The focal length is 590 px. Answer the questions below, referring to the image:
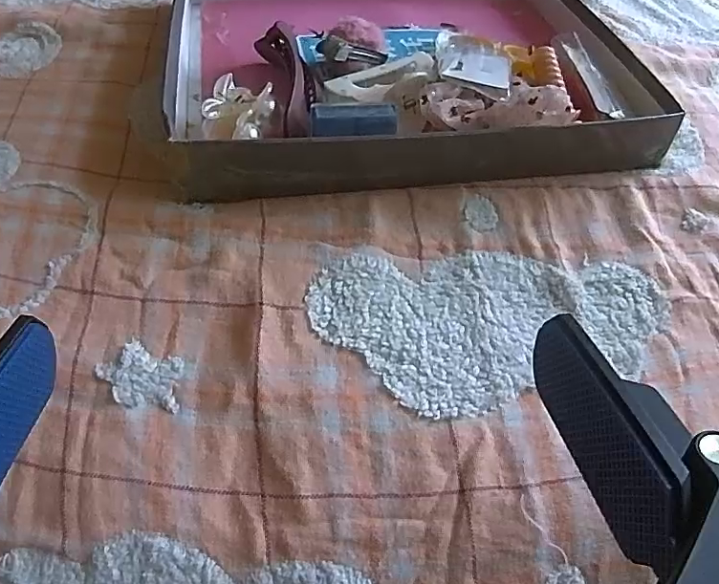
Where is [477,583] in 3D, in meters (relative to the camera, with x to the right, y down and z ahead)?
(0.047, 0.115, 0.206)

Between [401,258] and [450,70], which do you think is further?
[450,70]

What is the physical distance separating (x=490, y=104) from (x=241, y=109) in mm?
135

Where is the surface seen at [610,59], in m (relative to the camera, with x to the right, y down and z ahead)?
(0.184, -0.155, 0.371)

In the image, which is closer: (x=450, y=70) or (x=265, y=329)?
(x=265, y=329)

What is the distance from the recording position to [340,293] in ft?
0.86

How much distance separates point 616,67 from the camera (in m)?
0.37

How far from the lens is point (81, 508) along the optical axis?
0.20 metres

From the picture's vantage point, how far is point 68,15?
36.7 centimetres

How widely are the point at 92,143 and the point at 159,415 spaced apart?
165 millimetres

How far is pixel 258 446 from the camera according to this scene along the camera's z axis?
0.22 m

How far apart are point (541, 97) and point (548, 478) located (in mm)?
184

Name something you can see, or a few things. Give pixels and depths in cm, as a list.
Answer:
- jewelry tray [436, 165]: 29.5 cm

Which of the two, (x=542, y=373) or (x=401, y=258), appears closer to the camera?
(x=542, y=373)

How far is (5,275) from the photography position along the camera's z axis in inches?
9.36

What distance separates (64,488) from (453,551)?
147 millimetres

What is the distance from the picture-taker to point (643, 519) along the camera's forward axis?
7.7 cm

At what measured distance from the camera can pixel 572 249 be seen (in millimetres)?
297
